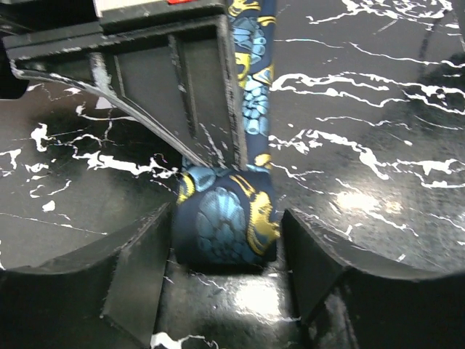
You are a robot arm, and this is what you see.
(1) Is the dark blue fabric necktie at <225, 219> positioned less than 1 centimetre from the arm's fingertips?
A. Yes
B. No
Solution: B
